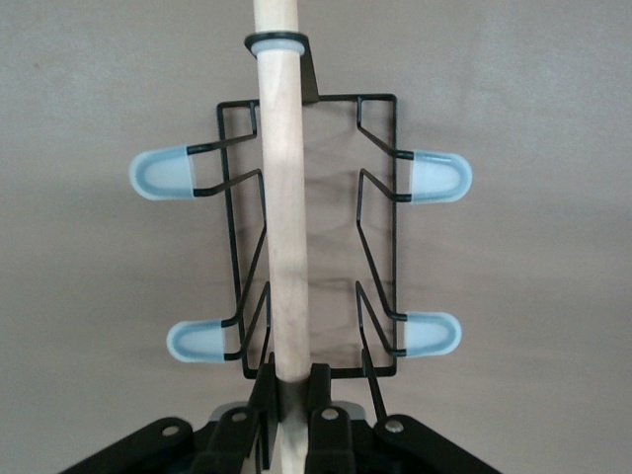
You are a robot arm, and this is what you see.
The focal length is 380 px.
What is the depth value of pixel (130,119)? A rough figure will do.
29 centimetres.
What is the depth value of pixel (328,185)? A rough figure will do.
30 centimetres.
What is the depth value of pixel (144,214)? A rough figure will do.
31 centimetres.
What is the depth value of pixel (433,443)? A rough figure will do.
10 centimetres.
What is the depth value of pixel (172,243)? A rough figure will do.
31 centimetres.
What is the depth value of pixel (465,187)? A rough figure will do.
15 centimetres.
